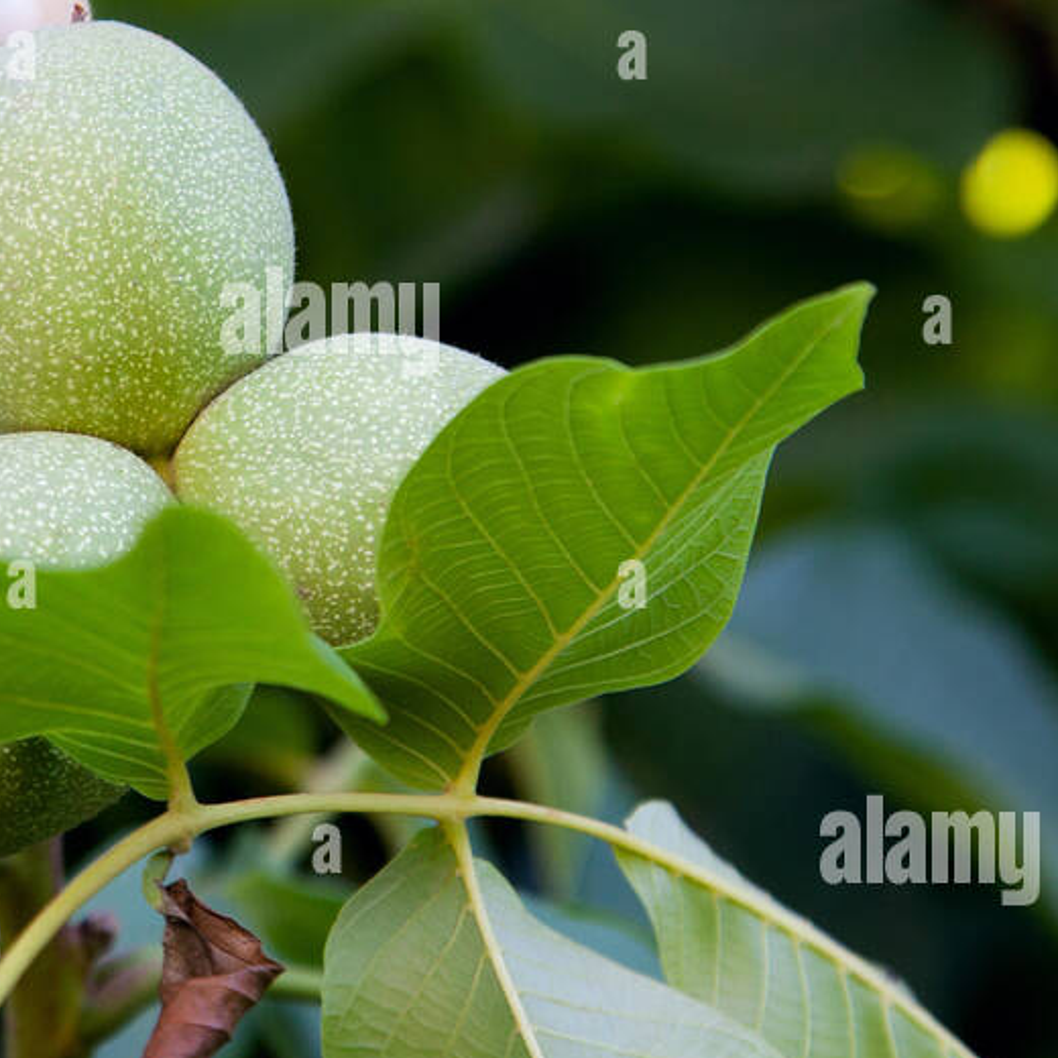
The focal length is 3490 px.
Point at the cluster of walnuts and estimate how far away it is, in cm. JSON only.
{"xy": [94, 403], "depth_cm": 39.2}
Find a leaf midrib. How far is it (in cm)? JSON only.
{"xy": [637, 554], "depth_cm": 36.7}
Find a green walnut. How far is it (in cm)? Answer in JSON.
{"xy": [94, 237], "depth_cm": 38.5}
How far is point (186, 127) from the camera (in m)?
0.397
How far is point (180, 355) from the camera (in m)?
0.392
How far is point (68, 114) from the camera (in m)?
0.391
